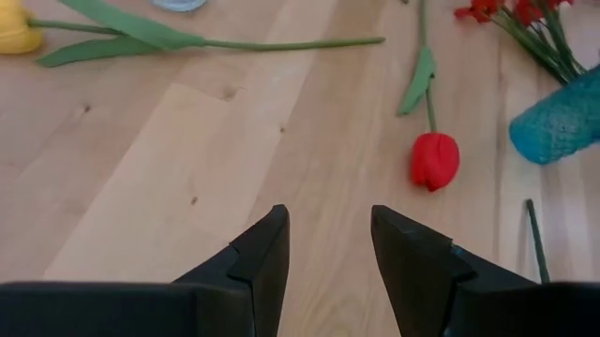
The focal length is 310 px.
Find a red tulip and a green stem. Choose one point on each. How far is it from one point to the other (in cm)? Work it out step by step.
Red tulip: pixel (436, 153), depth ≈ 23.0 cm
Green stem: pixel (545, 275), depth ≈ 24.0 cm
Difference in the image plane ≈ 13.4 cm
Depth difference = 24.0 - 23.0 = 1.0 cm
Straight-line distance = √(difference in the image plane² + depth difference²) = √(13.4² + 1.0²) = 13.4 cm
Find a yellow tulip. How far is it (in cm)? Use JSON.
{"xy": [20, 36], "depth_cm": 20.6}
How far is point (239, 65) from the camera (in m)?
0.257
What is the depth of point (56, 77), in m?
0.218
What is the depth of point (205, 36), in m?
0.262
